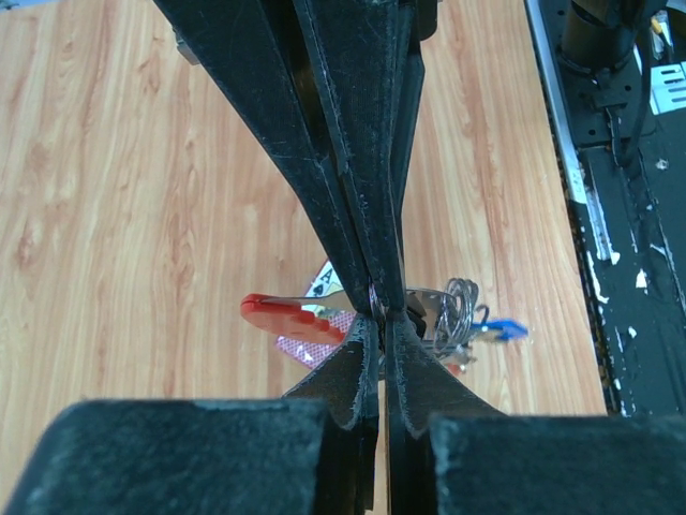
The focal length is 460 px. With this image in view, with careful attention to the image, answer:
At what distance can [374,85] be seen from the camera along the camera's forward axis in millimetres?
90

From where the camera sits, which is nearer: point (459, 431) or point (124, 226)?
point (459, 431)

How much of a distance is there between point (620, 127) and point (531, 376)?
23.5 cm

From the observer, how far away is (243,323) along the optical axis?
17.09 inches

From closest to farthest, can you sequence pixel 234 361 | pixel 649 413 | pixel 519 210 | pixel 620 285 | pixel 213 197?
pixel 649 413, pixel 620 285, pixel 519 210, pixel 234 361, pixel 213 197

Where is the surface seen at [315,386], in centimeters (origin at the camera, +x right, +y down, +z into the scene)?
(-0.5, 2.4, 8.6)

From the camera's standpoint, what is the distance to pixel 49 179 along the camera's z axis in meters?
0.55

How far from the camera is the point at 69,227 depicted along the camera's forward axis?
523mm

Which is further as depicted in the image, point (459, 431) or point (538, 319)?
point (538, 319)

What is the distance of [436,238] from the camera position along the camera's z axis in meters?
0.41

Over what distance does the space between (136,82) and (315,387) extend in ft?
1.93

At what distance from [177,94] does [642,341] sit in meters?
0.53

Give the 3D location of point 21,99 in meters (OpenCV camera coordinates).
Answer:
(-0.394, -0.195, 0.610)

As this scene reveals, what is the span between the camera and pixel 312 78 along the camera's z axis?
0.306 feet

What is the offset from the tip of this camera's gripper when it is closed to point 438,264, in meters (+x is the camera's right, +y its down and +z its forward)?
(0.072, -0.013, 0.254)

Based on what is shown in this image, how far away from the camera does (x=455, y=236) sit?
407mm

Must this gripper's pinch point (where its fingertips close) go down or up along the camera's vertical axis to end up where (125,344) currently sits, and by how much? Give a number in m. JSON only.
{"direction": "down", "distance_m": 0.064}

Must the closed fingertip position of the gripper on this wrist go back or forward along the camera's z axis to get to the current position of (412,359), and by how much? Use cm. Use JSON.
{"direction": "back", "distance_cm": 5.0}

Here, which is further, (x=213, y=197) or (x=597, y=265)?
(x=213, y=197)

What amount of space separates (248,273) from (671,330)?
1.199ft

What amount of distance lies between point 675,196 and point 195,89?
50.0 centimetres

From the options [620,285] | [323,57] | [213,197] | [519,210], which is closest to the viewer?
[323,57]

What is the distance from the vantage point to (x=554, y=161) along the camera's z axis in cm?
40.5

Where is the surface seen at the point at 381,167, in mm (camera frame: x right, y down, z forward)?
(8, -19, 99)

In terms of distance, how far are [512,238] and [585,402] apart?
0.14 metres

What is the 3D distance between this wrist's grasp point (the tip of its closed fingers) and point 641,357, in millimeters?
294

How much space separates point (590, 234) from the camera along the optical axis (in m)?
0.38
